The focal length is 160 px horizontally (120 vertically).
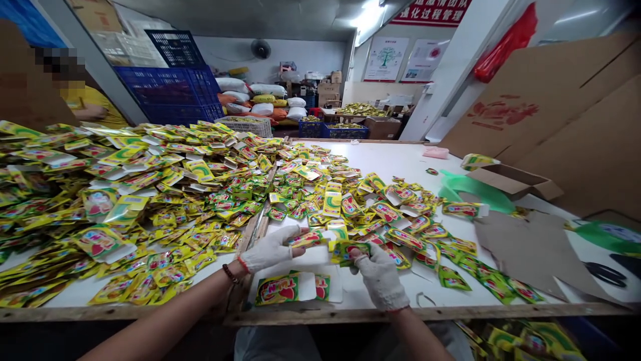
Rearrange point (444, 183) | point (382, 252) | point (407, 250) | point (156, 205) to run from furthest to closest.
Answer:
point (444, 183), point (156, 205), point (407, 250), point (382, 252)

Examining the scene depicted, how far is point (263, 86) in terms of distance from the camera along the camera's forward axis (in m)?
3.43

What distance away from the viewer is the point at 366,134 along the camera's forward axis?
271.6cm

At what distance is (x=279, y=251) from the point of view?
0.29 meters

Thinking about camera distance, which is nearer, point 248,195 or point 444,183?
point 248,195

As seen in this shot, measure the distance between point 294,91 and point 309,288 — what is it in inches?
216.93

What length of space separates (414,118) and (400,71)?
345.5cm

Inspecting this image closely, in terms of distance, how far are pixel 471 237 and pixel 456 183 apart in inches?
12.76

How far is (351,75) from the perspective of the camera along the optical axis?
3.71 meters

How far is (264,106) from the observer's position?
3.27 meters

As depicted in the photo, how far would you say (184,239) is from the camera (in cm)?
43.1

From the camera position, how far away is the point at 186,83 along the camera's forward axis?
4.962 feet

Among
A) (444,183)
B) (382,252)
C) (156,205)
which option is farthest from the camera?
(444,183)

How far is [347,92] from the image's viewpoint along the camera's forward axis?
167.73 inches

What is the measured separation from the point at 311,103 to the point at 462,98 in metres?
4.00

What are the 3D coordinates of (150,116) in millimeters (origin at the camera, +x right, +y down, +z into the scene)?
(-2037, -1051, 1950)

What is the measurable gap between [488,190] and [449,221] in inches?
11.92

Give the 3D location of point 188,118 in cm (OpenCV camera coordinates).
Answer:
(-152.3, -100.4, 191.0)

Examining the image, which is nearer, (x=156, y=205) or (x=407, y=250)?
(x=407, y=250)

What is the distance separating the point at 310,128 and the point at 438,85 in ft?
7.12

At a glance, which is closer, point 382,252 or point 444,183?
point 382,252

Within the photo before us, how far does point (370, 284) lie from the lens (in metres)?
0.26

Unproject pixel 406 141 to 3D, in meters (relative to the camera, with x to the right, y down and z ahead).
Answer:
(0.764, -0.421, 1.282)
